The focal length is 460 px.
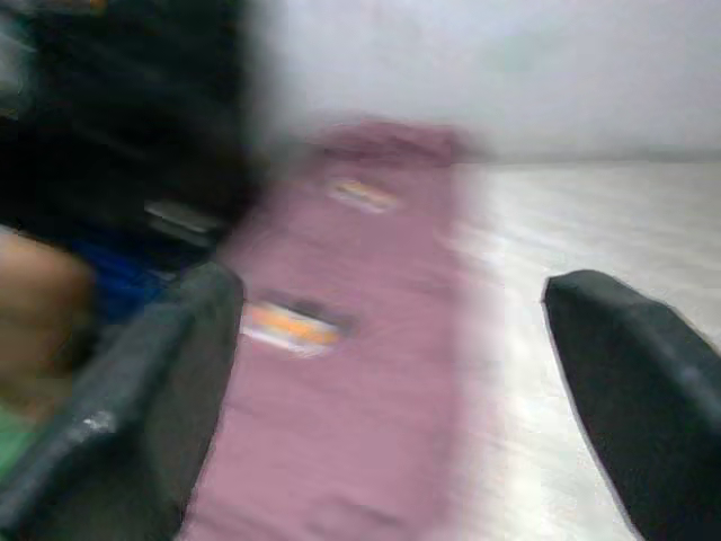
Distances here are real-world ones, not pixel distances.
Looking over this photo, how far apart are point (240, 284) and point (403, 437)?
0.408 meters

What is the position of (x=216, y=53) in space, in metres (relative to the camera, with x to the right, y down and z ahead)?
(-0.287, -0.424, 0.912)

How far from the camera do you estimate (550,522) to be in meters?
0.401

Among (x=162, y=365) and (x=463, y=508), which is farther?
(x=463, y=508)

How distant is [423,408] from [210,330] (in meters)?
0.452

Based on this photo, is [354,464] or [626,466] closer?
[626,466]

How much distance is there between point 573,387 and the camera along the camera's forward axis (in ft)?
0.306

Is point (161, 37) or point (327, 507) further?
point (161, 37)

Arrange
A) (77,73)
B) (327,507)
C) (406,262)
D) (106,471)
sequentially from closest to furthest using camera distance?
1. (106,471)
2. (327,507)
3. (406,262)
4. (77,73)

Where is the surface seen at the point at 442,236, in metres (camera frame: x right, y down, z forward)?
(0.146, -0.053, 0.825)

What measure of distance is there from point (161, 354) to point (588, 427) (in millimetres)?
77

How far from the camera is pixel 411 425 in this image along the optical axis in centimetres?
47.8

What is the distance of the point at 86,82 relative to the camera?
0.868 m

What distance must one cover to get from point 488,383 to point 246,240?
1.705 ft

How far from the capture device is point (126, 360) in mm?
62

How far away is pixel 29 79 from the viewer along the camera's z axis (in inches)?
34.83

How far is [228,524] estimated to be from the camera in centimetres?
39.4

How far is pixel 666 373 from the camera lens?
6.5 centimetres

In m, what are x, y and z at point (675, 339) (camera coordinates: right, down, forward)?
(0.047, 0.011, 0.068)

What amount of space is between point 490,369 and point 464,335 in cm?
6.7

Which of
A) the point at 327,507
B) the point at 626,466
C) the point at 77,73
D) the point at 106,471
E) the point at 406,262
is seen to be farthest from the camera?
the point at 77,73

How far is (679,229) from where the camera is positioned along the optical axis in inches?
33.84

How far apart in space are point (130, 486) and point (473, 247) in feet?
2.690
